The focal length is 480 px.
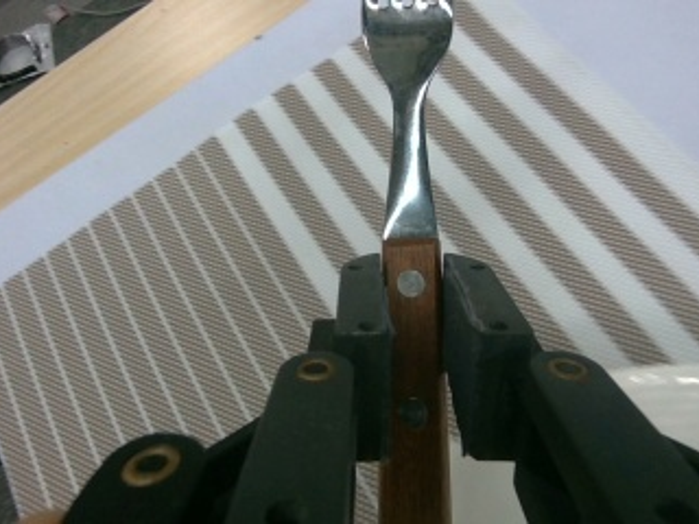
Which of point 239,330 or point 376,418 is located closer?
point 376,418

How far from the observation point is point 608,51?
0.205 meters

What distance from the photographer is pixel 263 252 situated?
21.0cm

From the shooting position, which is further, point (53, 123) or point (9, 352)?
point (53, 123)

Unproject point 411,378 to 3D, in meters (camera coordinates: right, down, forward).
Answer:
(0.012, 0.022, 0.091)

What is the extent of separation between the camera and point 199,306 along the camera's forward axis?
20.9 cm

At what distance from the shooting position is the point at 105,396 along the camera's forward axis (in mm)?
206

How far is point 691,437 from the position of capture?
0.133 m

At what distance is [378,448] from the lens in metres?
0.078

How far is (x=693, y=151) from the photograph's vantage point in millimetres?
183

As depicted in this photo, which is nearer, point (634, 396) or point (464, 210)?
point (634, 396)

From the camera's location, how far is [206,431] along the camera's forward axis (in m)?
0.192

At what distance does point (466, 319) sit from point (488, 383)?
0.011m

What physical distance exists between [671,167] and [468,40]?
0.350ft

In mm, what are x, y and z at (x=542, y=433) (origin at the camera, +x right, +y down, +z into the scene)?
(25, 23, 61)

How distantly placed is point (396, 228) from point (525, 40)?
0.169 metres

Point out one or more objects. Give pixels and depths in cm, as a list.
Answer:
- fork (411, 164): 10.0 cm
- striped mat (184, 249): 21.9 cm
